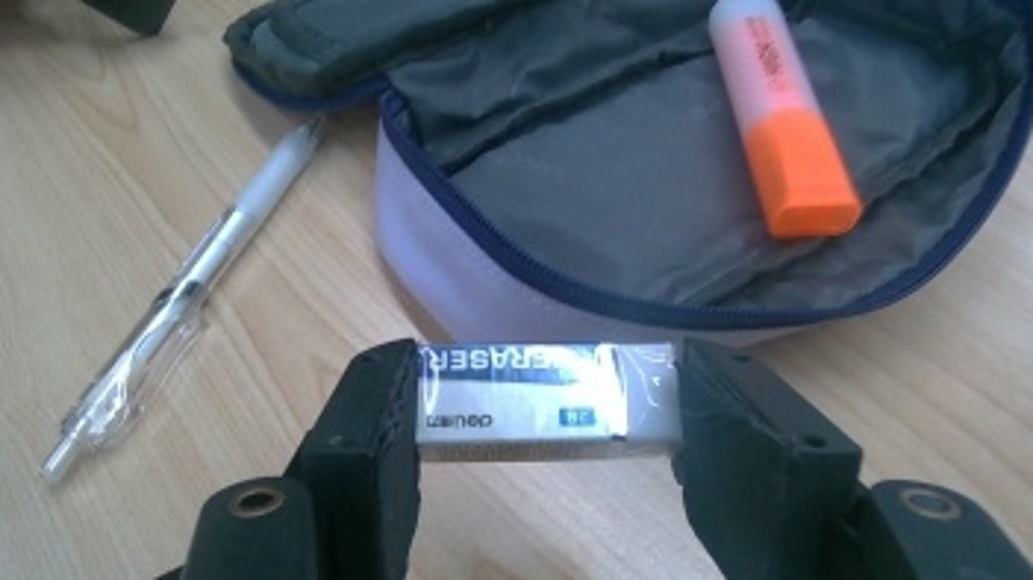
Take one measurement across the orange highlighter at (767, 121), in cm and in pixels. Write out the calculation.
Real size ≈ 2.3 cm
Opposite edges: (740, 131), (815, 106)
Apparent size = √((815 - 740)² + (131 - 106)²) = 79 px
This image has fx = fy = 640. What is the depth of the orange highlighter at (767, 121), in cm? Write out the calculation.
Distance from the camera = focal length × real size / apparent size = 640 × 2.3 / 79 = 18.6 cm
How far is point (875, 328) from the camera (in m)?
0.186
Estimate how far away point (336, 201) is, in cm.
22.0
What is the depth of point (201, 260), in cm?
19.6
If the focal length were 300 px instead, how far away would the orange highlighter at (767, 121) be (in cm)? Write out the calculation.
Distance from the camera = focal length × real size / apparent size = 300 × 2.3 / 79 = 8.7 cm
